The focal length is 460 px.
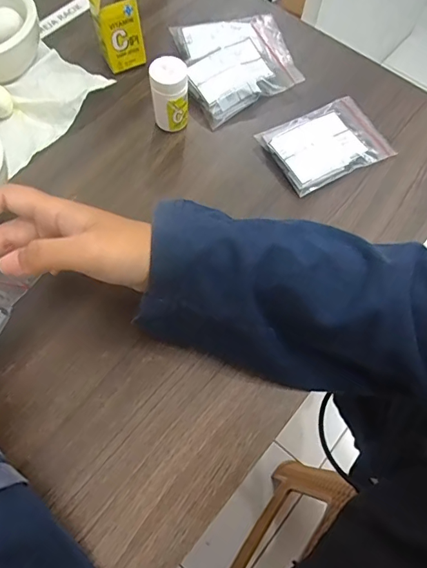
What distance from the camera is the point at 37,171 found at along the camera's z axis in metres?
0.37

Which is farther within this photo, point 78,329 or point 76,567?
point 78,329

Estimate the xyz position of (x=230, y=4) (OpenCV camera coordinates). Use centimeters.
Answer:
(1.8, -29.0, 47.3)

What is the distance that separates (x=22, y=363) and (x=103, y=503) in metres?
0.10

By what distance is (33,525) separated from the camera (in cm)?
23.4

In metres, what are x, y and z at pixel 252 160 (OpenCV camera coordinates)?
(0.033, -0.104, 0.381)

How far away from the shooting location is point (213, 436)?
289 mm

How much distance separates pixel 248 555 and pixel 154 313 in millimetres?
698

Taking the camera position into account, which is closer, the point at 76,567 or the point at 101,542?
the point at 76,567

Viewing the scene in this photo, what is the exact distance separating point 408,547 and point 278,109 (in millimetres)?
348

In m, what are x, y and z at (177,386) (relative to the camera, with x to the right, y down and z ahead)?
(-0.024, 0.068, 0.302)

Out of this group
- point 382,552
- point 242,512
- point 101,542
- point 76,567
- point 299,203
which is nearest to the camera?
point 76,567

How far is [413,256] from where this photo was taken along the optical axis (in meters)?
0.28

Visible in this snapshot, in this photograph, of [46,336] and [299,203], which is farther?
[299,203]

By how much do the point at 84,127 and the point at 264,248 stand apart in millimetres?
222

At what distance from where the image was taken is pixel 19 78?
1.314 feet

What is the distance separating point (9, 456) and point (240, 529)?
0.76 meters

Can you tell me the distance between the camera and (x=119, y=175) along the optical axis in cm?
37.5

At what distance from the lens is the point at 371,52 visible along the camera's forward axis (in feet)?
6.37

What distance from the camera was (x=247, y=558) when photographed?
0.80 metres

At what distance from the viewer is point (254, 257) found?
26.6 centimetres

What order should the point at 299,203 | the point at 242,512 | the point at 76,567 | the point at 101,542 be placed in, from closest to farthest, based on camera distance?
the point at 76,567 < the point at 101,542 < the point at 299,203 < the point at 242,512

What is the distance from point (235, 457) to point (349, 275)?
0.13m
